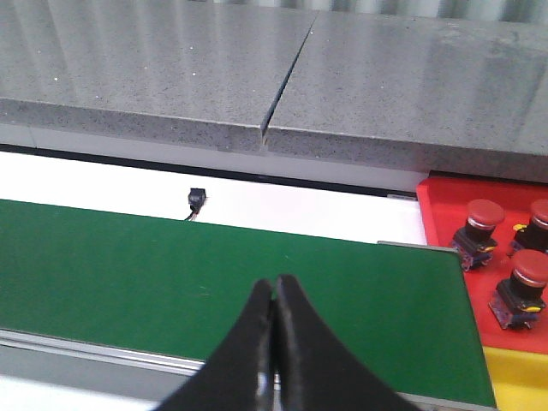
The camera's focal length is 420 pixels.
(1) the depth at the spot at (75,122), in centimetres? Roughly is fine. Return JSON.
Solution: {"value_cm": 60}
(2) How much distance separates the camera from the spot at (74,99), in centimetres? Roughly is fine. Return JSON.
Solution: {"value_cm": 60}
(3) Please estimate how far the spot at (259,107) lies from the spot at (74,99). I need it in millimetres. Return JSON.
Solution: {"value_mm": 259}
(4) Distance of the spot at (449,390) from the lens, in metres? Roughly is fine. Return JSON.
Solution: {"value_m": 0.30}
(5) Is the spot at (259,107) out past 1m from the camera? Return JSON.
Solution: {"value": false}
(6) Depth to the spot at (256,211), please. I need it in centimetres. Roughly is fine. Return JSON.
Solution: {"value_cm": 56}
